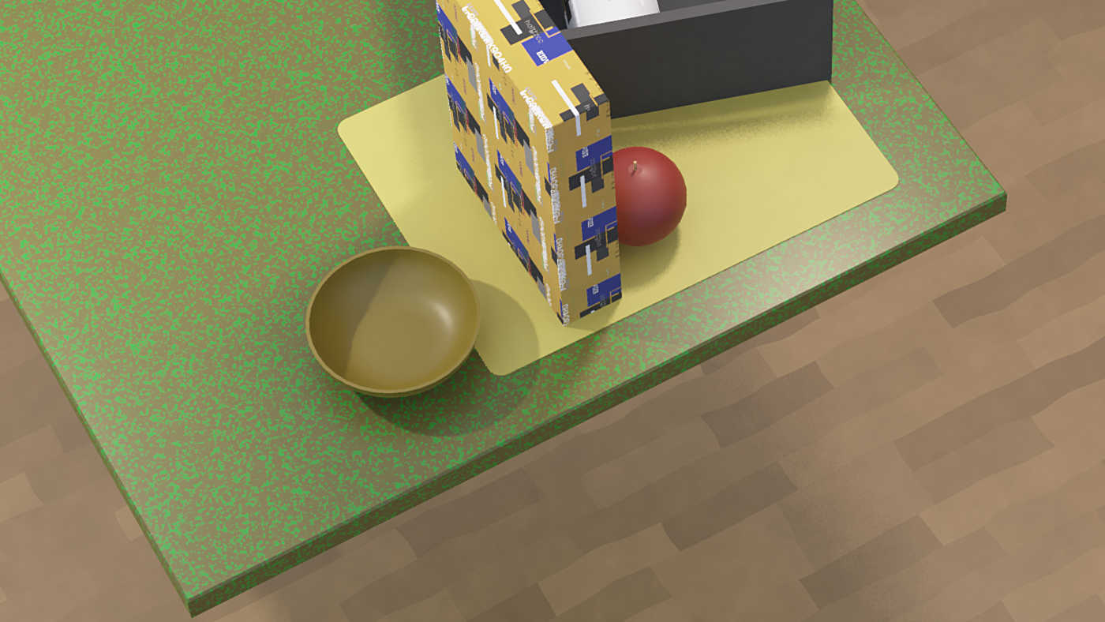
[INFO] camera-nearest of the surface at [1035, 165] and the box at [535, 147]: box at [535, 147]
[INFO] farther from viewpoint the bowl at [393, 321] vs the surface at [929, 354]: surface at [929, 354]
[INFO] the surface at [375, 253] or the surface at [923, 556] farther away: surface at [923, 556]
